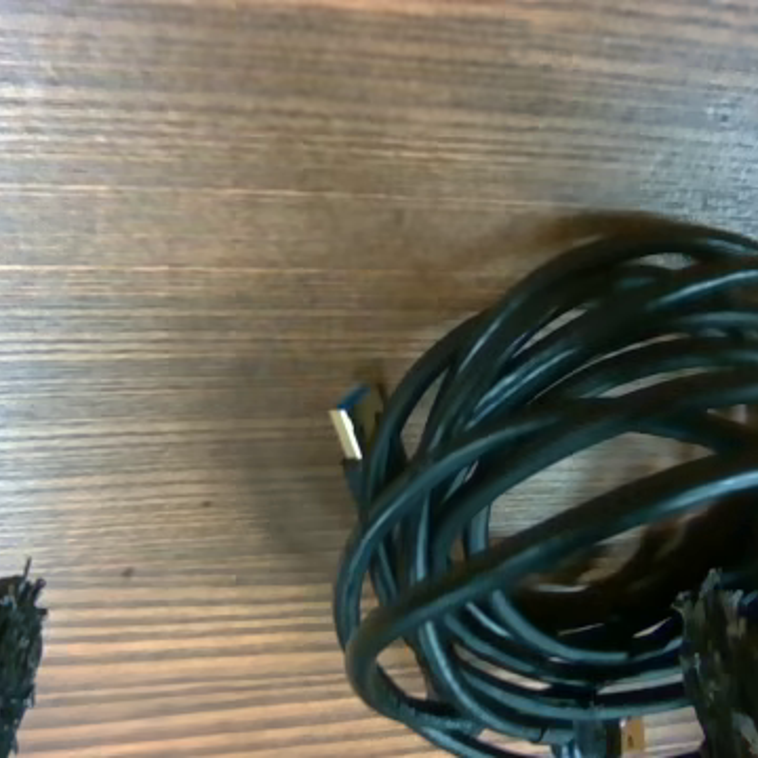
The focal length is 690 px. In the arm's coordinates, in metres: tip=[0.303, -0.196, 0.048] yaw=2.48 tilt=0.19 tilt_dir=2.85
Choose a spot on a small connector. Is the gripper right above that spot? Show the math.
Small connector: at (354, 417)
Going straight down, the gripper lands at: (320, 428)
Error right in the image ≈ 0.007 m
Error up in the image ≈ 0.003 m
Image right, in the arm's axes = (cos(yaw), sin(yaw)) = (cos(2.48), sin(2.48)) = (-0.789, 0.614)
Image up, in the arm's axes = (-sin(yaw), cos(yaw)) = (-0.614, -0.789)
Move = error right × image right + error up × image up = 0.007 × (-0.789, 0.614) + 0.003 × (-0.614, -0.789) = (-0.007, 0.002) m
Target = tip + move = (0.303, -0.196) + (-0.007, 0.002) = (0.296, -0.194) m
Length of the move = √((-0.007)² + 0.002²) = 0.007 m
Lined up (within 0.02 m)? 0.007 < 0.02, so yes
